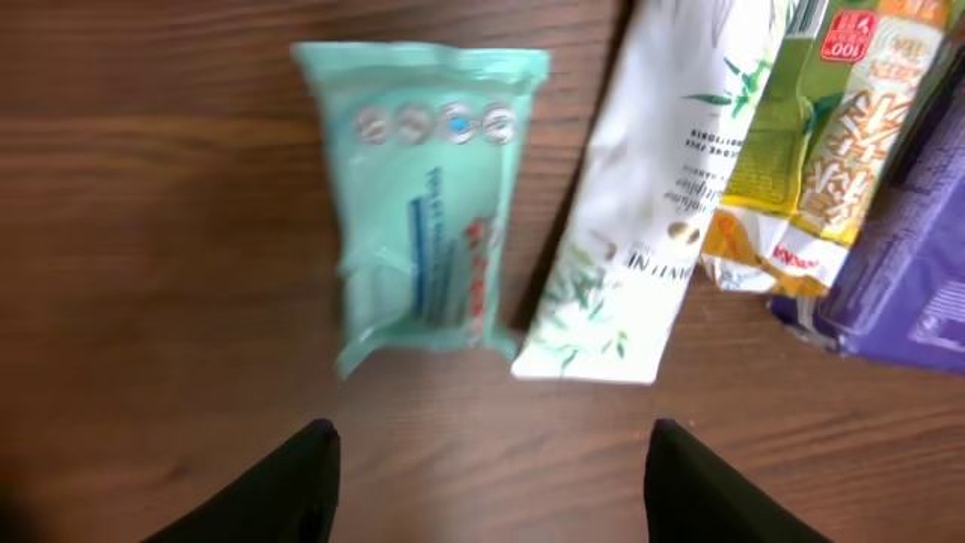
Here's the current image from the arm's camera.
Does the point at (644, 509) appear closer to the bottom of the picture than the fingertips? Yes.
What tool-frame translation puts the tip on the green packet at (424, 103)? Move 0.8 in left, 2.0 in up and 4.4 in forward.
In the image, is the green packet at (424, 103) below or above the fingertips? In the image, the green packet at (424, 103) is above the fingertips.
